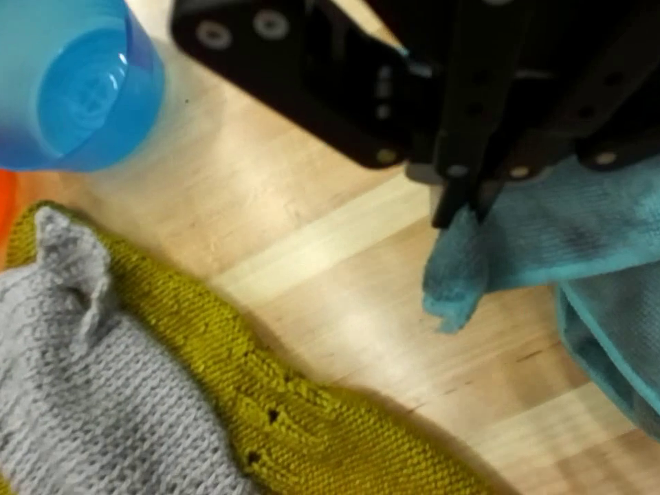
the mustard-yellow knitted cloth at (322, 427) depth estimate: 0.204 metres
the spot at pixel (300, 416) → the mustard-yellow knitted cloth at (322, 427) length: 0.010 metres
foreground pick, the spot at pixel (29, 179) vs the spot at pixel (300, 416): the spot at pixel (300, 416)
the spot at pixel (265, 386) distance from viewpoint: 0.212 metres
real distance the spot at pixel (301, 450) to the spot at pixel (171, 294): 0.089 metres
